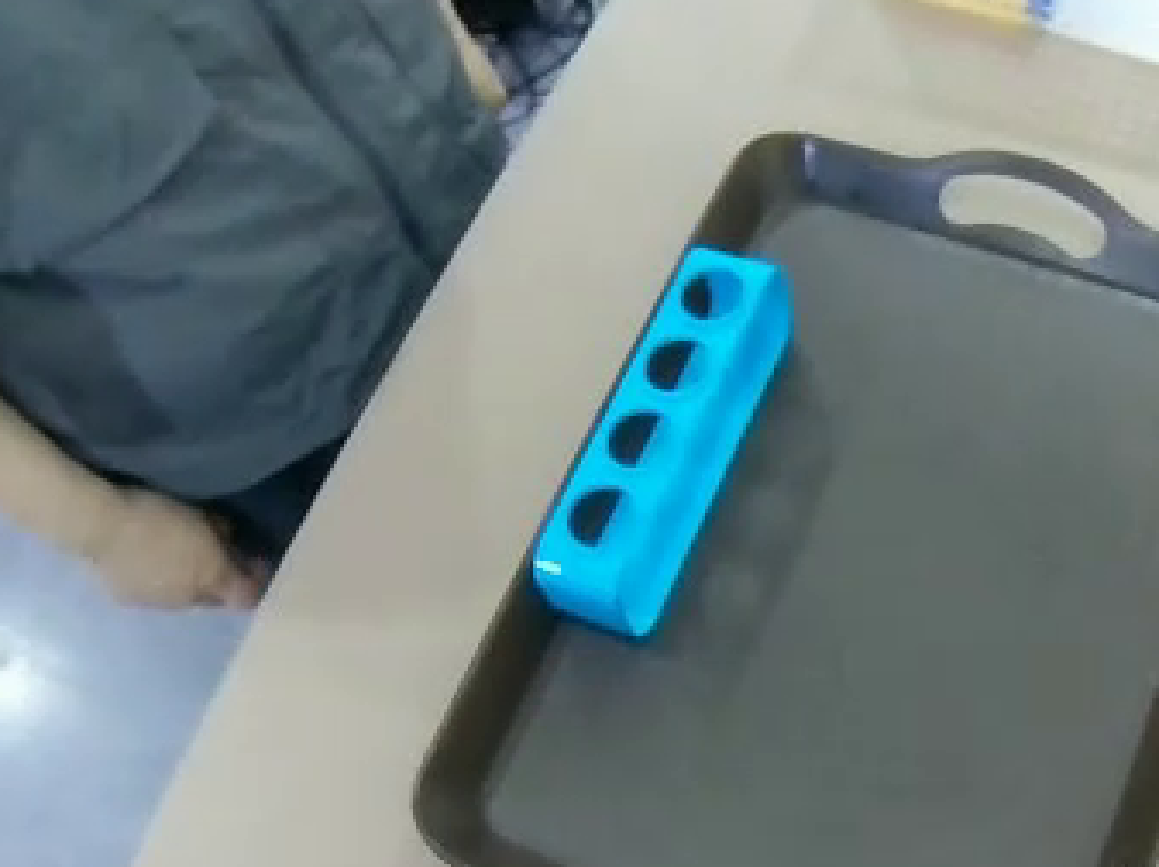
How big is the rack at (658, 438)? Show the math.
Real size ≈ 17.2 cm
Edges: (581, 617), (750, 259)
Size in the image = √((750 - 581)² + (617 - 259)²) = 396 px
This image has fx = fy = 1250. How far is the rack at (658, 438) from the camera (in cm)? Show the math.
Depth = focal length × real size / size in the image = 1250 × 17.2 / 396 = 54.3 cm
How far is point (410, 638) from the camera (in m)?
0.562
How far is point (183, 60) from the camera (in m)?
0.516
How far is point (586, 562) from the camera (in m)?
0.495
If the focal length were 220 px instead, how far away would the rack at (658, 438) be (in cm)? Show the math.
Depth = focal length × real size / size in the image = 220 × 17.2 / 396 = 9.6 cm
